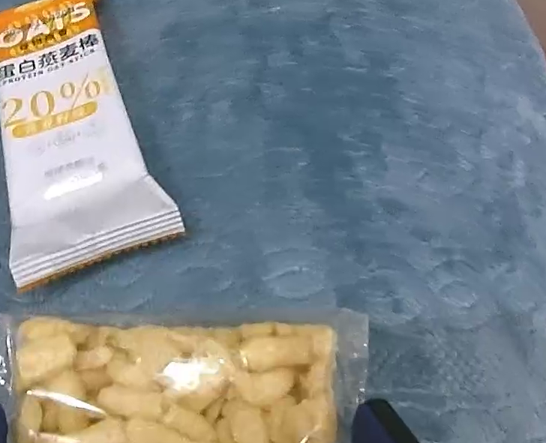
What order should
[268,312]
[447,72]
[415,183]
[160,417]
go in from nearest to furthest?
[160,417] → [268,312] → [415,183] → [447,72]

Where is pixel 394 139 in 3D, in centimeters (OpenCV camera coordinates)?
(4.5, -3.0, 16.4)

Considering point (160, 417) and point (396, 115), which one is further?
point (396, 115)

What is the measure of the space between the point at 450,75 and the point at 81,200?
15.6 centimetres

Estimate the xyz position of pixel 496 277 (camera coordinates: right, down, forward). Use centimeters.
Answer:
(8.1, 1.7, 14.9)

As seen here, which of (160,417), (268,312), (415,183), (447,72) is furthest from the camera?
(447,72)

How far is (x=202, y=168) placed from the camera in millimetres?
152

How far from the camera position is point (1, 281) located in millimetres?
130

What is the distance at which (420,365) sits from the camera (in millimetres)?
135

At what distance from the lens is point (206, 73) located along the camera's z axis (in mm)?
168

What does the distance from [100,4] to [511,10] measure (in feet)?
0.693

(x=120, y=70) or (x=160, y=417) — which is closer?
(x=160, y=417)

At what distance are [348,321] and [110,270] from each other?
75 mm

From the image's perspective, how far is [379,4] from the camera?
0.193 m

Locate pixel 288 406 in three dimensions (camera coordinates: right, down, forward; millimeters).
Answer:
(5, 42, 100)

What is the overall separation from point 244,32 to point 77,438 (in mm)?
159

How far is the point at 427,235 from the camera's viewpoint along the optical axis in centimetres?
15.1

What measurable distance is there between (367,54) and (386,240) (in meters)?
0.081

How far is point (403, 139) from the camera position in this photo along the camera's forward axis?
0.165m

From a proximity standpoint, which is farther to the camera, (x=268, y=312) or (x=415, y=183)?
(x=415, y=183)

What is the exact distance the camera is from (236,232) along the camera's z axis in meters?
0.144

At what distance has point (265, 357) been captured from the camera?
10.4 centimetres

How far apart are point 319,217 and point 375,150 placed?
0.035m
